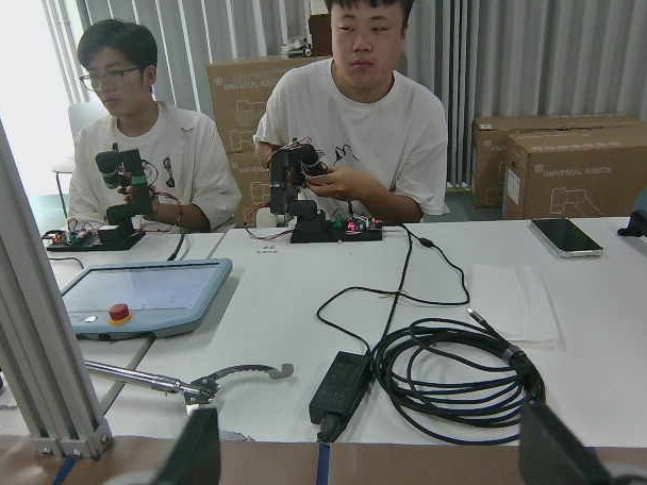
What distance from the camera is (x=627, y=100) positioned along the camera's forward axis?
3.039 metres

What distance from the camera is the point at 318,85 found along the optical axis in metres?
1.300

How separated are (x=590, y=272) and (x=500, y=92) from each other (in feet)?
8.499

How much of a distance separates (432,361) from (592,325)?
9.96 inches

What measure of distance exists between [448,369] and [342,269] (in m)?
0.333

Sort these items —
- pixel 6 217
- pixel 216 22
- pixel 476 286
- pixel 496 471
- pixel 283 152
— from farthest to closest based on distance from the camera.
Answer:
pixel 216 22 → pixel 283 152 → pixel 476 286 → pixel 496 471 → pixel 6 217

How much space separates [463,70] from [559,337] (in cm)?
271.0

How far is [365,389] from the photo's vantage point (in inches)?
24.75

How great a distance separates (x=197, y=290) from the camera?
845 mm

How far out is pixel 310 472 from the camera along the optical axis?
443 mm

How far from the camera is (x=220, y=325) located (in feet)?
2.626

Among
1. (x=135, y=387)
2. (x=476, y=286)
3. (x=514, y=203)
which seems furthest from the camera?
(x=514, y=203)

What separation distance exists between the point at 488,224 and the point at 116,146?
3.290 feet

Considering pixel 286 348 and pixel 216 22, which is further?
pixel 216 22

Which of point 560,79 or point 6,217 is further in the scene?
point 560,79

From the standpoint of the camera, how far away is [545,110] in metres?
3.142

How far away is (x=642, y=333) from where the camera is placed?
699 millimetres

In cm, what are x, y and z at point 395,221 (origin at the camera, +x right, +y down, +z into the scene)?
(19.5, -5.6, 134.3)

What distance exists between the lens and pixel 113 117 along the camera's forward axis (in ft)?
4.695

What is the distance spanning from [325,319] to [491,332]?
0.253 meters

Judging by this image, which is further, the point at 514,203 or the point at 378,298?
the point at 514,203

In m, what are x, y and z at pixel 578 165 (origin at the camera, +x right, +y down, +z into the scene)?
(1.262, -0.382, 2.430)

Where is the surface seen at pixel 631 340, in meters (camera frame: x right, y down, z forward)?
(0.431, 0.138, 0.687)
